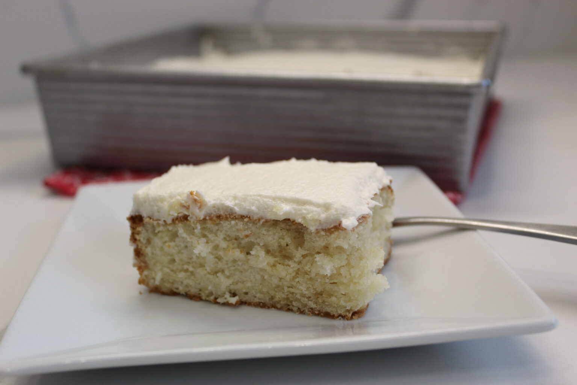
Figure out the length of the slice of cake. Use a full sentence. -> Judging from the image, the slice of cake is about 3.6 inches long.
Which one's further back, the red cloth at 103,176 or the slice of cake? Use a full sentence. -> Ranking the red cloth at 103,176 and the slice of cake by depth, the farther comes out as the red cloth.
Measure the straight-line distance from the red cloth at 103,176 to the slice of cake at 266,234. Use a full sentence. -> The segment joining the red cloth at 103,176 and the slice of cake at 266,234 has a length of 5.9 inches.
